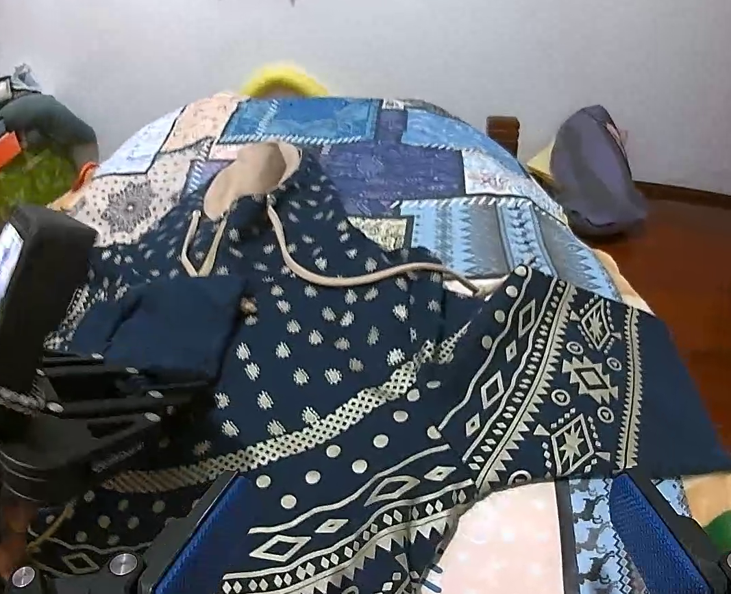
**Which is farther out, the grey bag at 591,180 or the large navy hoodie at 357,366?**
the grey bag

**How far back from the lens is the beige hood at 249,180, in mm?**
404 mm

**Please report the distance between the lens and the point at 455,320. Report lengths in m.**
0.273 m

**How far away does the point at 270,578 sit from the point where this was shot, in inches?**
6.0 in

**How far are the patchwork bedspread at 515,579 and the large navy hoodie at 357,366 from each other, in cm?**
15.7 cm

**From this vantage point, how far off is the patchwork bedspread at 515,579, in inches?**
5.8 in

